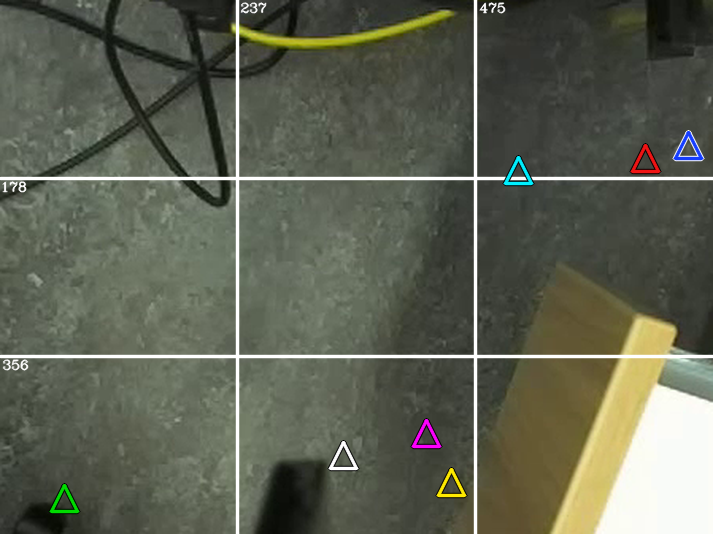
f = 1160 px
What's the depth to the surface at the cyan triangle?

4.2 feet

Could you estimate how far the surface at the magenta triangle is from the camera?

4.3 feet

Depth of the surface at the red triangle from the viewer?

4.2 feet

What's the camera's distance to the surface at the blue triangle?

4.2 feet

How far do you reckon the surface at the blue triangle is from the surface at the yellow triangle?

1.5 feet

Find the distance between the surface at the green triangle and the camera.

4.4 feet

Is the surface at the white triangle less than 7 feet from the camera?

Yes

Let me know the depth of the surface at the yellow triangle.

4.4 feet

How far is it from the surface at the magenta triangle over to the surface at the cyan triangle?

1.0 feet

